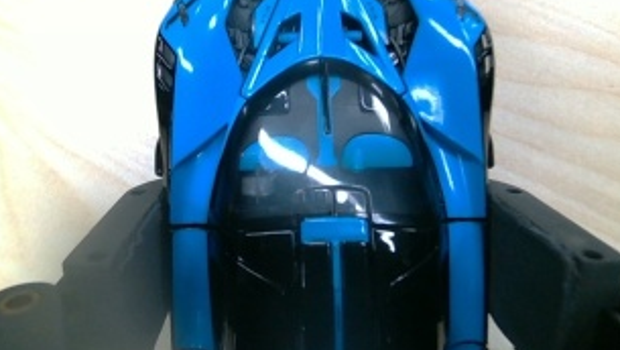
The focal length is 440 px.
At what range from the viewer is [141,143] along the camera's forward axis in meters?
0.129

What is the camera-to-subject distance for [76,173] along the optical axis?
127 mm

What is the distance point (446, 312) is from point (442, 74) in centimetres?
4.1

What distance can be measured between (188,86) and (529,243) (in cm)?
6.3

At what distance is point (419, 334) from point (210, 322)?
35 millimetres

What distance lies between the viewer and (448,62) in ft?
0.259

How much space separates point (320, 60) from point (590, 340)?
6.0 cm

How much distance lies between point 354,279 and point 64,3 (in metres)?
0.134

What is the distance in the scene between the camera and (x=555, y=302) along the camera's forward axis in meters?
0.068

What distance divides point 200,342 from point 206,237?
1.8cm

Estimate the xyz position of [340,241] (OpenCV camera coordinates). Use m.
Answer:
(0.005, 0.011, 0.072)

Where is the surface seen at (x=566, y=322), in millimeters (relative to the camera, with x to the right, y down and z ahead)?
(37, 21, 66)

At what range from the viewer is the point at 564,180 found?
128 mm

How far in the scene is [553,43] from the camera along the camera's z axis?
0.450 feet

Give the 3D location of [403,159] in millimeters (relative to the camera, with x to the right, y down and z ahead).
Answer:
(16, -3, 76)

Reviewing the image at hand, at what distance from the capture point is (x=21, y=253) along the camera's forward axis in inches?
4.79

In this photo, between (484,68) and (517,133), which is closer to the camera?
(484,68)

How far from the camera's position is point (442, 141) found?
0.078 meters

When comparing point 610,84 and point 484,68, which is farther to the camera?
point 610,84

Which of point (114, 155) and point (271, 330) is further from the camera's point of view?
point (114, 155)

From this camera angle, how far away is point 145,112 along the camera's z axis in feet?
0.432
